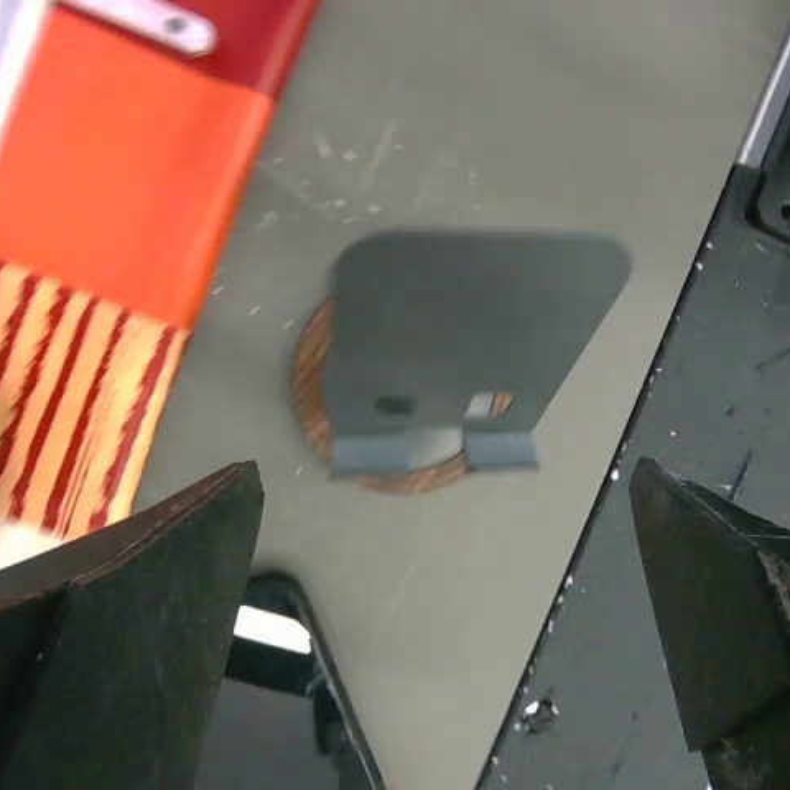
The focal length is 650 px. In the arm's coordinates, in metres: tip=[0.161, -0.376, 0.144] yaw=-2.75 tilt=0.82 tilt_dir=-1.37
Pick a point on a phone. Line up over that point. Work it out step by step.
Phone: at (283, 731)
Spot straight below the gripper: (389, 420)
Gap right in the picture ≈ -0.047 m
Gap up in the picture ≈ -0.135 m
Picture right, in the arm's axes = (cos(yaw), sin(yaw)) = (cos(-2.75), sin(-2.75)) = (-0.924, -0.382)
Picture up, in the arm's axes = (-sin(yaw), cos(yaw)) = (0.382, -0.924)
Move = gap right · picture right + gap up · picture up = -0.047 · (-0.924, -0.382) + (-0.135) · (0.382, -0.924) = (-0.008, 0.143) m
Target = tip + move = (0.161, -0.376) + (-0.008, 0.143) = (0.153, -0.233) m
Length of the move = √((-0.008)² + 0.143²) = 0.143 m
Lined up before the move (within 0.02 m)? 0.143 ≥ 0.02, so no
